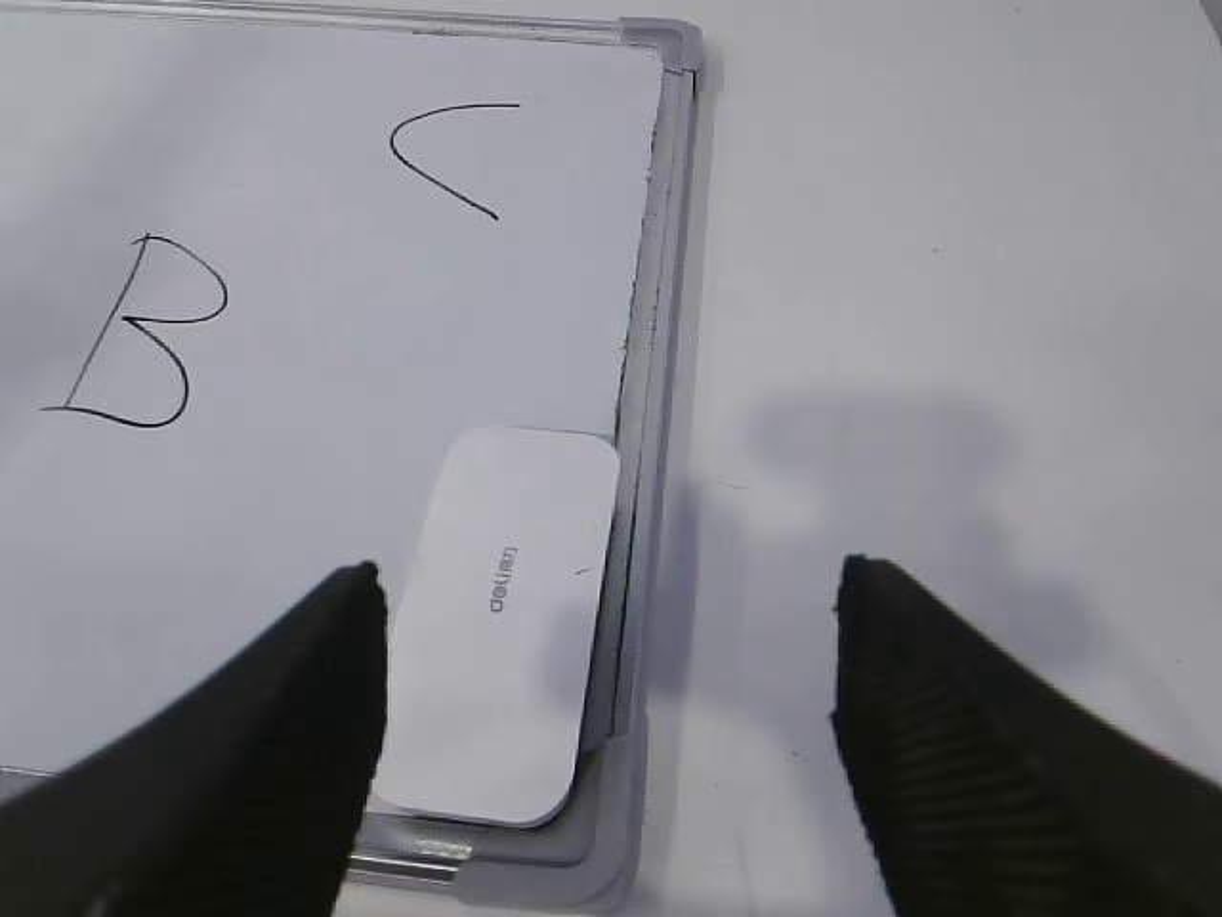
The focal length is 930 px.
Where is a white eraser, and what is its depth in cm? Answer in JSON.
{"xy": [501, 616], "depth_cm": 28.5}
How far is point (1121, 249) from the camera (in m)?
0.43
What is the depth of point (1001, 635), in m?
0.33
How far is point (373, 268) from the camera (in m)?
0.43
